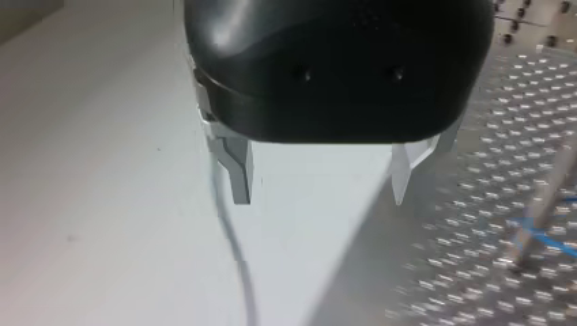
### Please estimate how far the surface at (524, 243) lies from the surface at (483, 75). Answer in cm. No need to be exact. Format: JSON
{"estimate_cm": 22}

### nearer the camera? the surface at (483, 75) or the surface at (509, 243)
Format: JSON
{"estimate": "surface at (509, 243)"}

### What depth would a depth sensor at the camera report for the surface at (536, 270), in cm? No need to be exact. Format: JSON
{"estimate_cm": 30}

### Less than 10 centimetres from the camera: is that where the surface at (524, 243) is? Format: JSON
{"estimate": false}

### Could you check which is nearer to the camera, the surface at (535, 160) or the surface at (378, 277)? Format: JSON
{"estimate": "surface at (378, 277)"}

### Can you measure the surface at (536, 270) to the surface at (378, 277), in cm? No need to be exact. Format: JSON
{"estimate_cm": 11}

